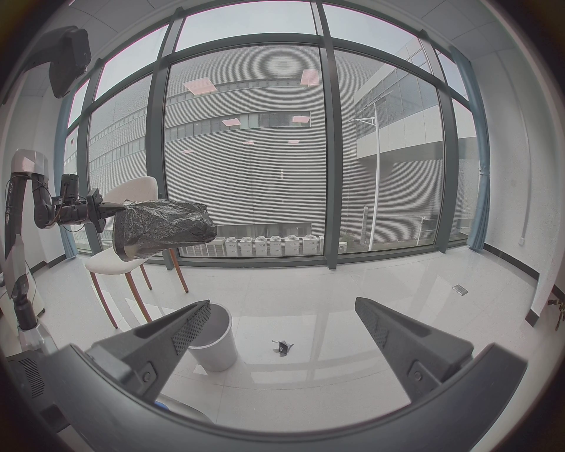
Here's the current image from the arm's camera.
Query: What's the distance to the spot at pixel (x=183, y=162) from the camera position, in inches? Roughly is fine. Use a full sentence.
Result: In camera coordinates, the spot at pixel (x=183, y=162) has a depth of 43 in.
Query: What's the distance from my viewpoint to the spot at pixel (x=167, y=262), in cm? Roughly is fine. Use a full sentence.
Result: Looking through the camera, the spot at pixel (x=167, y=262) is about 114 cm away.
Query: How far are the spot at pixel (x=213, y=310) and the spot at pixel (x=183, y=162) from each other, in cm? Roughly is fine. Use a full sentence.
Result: As the crow flies, the spot at pixel (x=213, y=310) to the spot at pixel (x=183, y=162) is 116 cm.
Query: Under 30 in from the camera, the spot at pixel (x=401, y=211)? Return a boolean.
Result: False
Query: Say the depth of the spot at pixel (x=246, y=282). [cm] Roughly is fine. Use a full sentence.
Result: The spot at pixel (x=246, y=282) is at a depth of 106 cm.
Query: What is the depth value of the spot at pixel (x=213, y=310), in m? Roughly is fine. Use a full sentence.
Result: From the lens, the spot at pixel (x=213, y=310) is about 0.57 m away.
